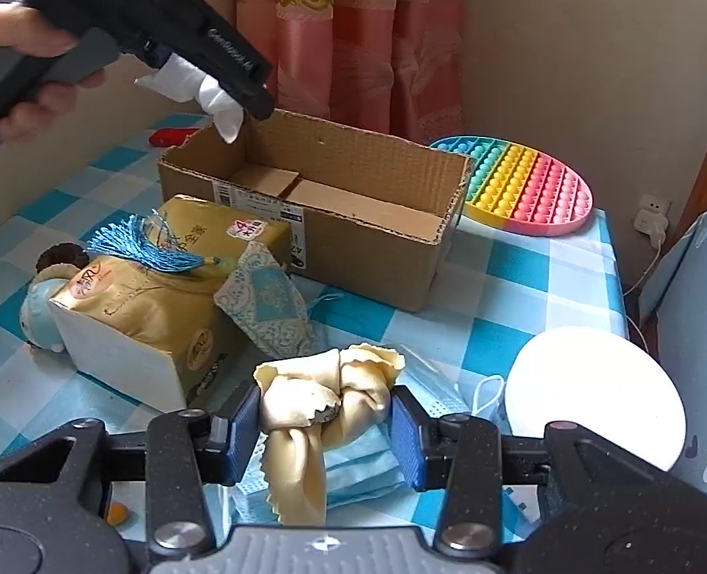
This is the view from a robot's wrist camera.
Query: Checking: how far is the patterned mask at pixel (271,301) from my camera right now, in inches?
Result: about 10.4 in
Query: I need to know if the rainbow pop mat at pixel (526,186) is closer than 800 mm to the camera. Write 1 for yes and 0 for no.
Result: 1
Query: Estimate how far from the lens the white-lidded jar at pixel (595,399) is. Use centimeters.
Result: about 20.8 cm
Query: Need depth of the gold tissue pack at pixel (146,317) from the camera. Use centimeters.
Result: about 23.6 cm
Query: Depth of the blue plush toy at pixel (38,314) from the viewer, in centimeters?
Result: about 25.8 cm
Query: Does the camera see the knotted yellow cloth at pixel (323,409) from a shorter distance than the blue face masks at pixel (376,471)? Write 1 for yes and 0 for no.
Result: 1
